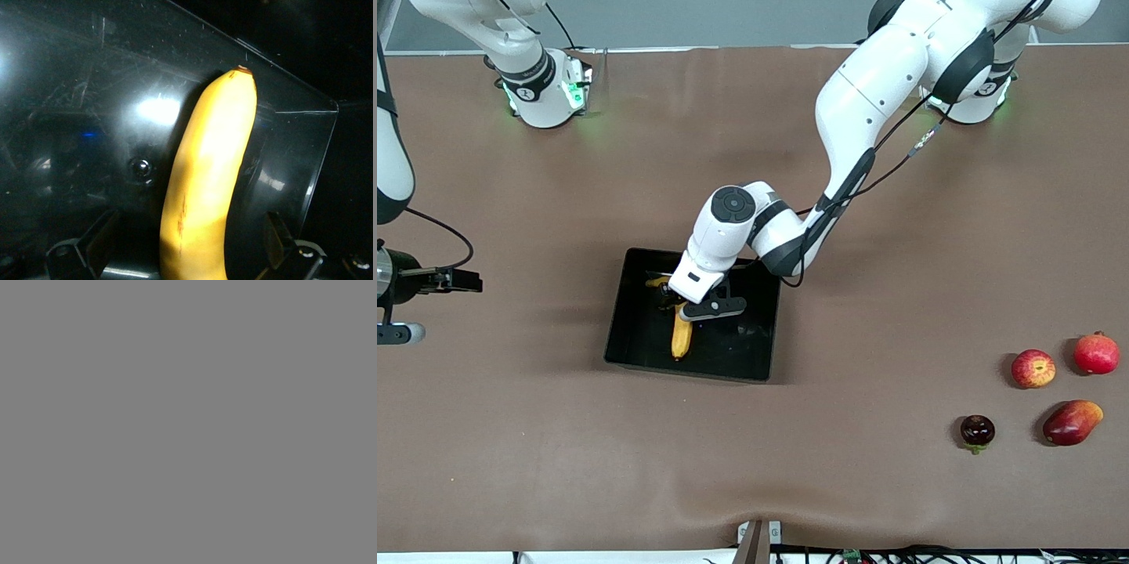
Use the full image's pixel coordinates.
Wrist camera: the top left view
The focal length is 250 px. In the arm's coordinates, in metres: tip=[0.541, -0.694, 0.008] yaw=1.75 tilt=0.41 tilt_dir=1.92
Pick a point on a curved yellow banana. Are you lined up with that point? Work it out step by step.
Curved yellow banana: at (206, 189)
Going straight down, the gripper lands at: (192, 228)
Offset right in the picture ≈ -0.002 m
Offset up in the picture ≈ 0.033 m
Picture right, in the arm's axes = (cos(yaw), sin(yaw)) = (cos(1.75), sin(1.75)) = (-0.178, 0.984)
Picture up, in the arm's axes = (-sin(yaw), cos(yaw)) = (-0.984, -0.178)
Move = offset right × picture right + offset up × picture up = -0.002 × (-0.178, 0.984) + 0.033 × (-0.984, -0.178) = (-0.032, -0.008) m
Target = tip + move = (0.541, -0.694) + (-0.032, -0.008) = (0.509, -0.702) m
Distance to move = √((-0.032)² + (-0.008)²) = 0.033 m
Lined up (within 0.02 m)? 0.033 ≥ 0.02, so no
